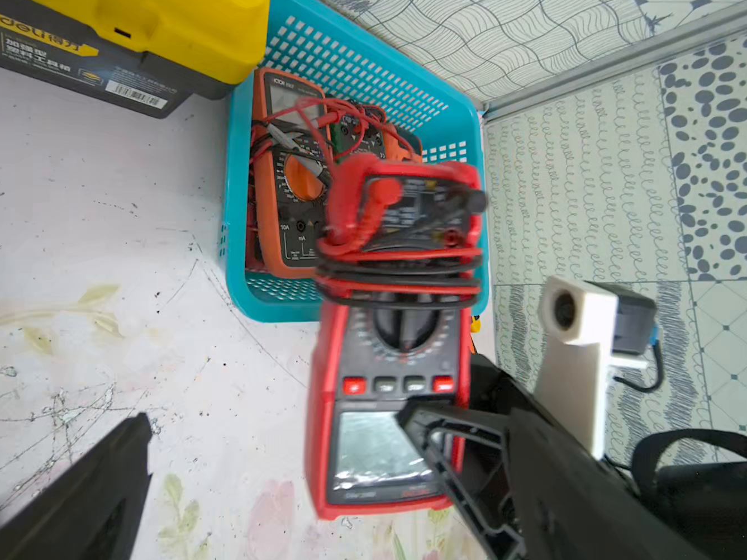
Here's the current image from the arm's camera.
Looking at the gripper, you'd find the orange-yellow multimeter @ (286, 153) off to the left in this shot.
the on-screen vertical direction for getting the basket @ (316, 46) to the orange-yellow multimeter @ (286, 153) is down
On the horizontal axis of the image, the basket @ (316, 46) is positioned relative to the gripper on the left.
